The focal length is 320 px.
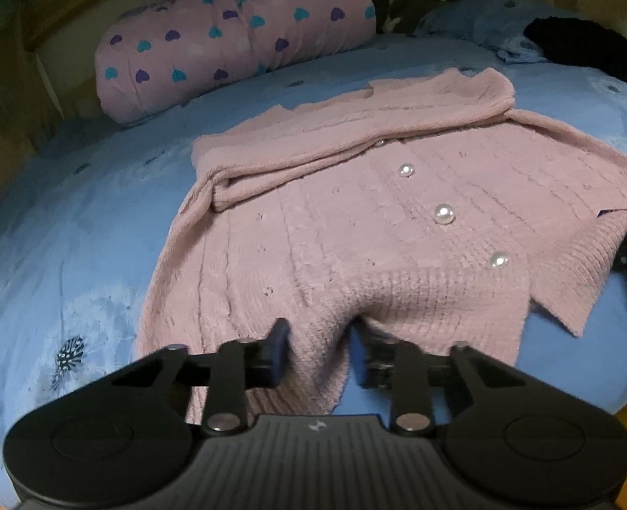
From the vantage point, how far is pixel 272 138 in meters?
0.35

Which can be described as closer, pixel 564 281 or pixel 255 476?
pixel 255 476

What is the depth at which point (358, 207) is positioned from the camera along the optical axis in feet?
0.78

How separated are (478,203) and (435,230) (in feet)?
0.14

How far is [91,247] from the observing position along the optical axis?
329 mm

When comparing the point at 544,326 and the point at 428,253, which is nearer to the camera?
the point at 544,326

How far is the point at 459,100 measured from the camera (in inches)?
12.99

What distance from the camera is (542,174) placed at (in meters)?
0.21

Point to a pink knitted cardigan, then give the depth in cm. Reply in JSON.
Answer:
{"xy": [363, 222], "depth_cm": 22.0}

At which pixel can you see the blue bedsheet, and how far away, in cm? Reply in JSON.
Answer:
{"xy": [84, 248], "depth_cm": 33.4}

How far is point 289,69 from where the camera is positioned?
0.80 metres

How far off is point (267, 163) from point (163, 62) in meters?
0.70

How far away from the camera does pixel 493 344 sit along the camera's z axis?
0.12 m

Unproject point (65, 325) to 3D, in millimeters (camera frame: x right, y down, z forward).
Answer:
(-227, 64, 225)

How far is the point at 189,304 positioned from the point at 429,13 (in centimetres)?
122.5

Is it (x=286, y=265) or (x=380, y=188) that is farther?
(x=380, y=188)

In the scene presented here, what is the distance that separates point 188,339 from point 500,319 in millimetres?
163

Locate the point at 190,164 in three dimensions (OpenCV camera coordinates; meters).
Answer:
(-0.170, -0.124, 0.410)

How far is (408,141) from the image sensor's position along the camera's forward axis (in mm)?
300
